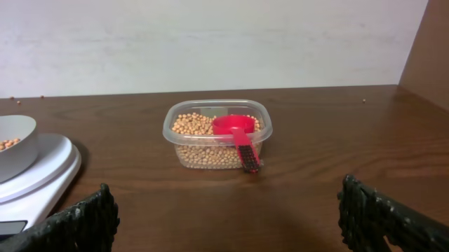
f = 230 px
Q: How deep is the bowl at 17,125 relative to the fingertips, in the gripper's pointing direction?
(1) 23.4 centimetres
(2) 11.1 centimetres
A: (1) 23.4 centimetres
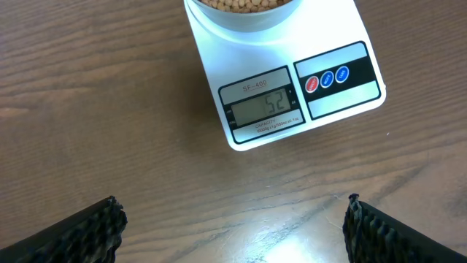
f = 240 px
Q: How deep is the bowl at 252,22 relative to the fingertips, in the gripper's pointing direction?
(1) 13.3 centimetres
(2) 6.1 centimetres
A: (1) 13.3 centimetres
